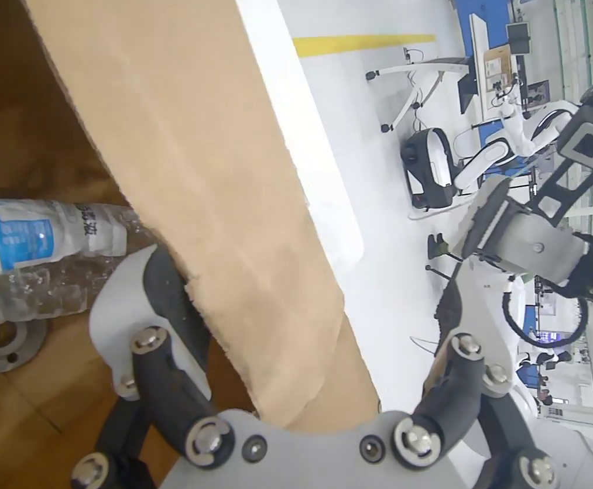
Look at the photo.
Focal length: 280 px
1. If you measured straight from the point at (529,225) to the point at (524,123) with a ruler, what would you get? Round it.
8 ft
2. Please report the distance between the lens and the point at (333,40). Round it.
6 ft
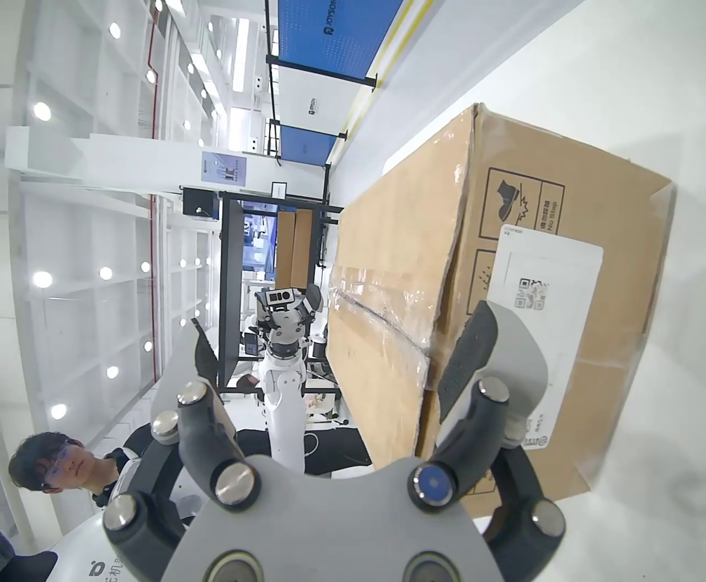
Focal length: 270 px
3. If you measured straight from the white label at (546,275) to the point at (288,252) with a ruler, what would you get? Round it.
3 ft
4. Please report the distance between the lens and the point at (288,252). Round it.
3 ft
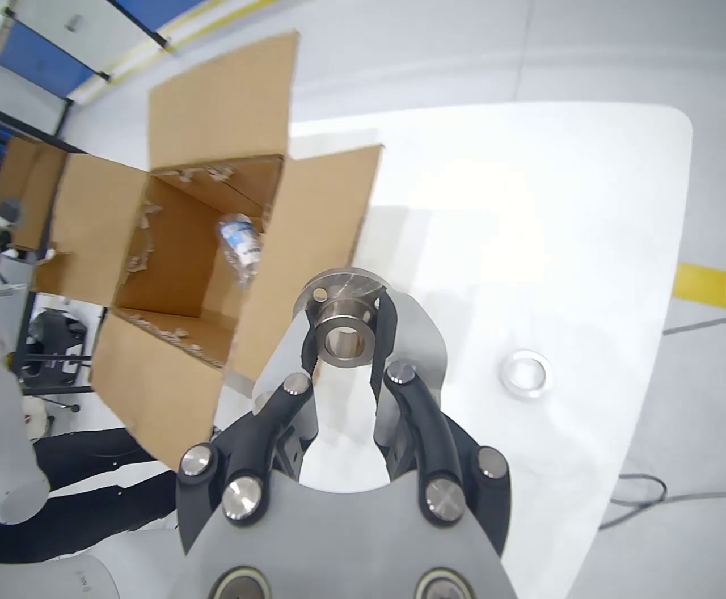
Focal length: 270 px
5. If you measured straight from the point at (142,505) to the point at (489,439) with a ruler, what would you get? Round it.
4 ft
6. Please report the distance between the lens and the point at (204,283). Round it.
2 ft
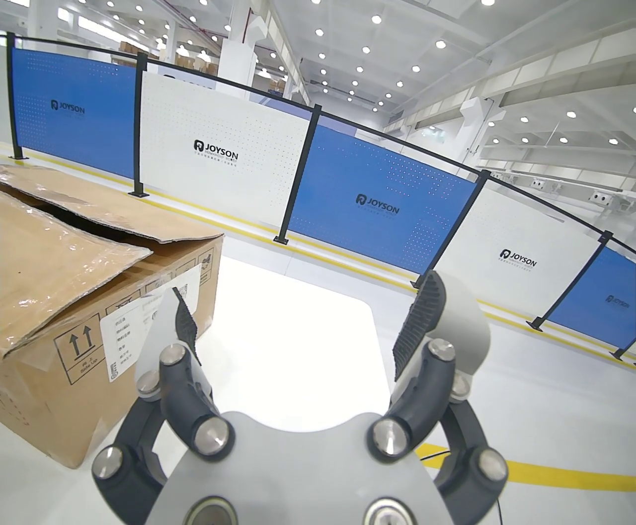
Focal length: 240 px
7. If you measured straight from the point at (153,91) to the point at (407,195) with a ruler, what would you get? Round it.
8 ft
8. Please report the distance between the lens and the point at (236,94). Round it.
6 ft
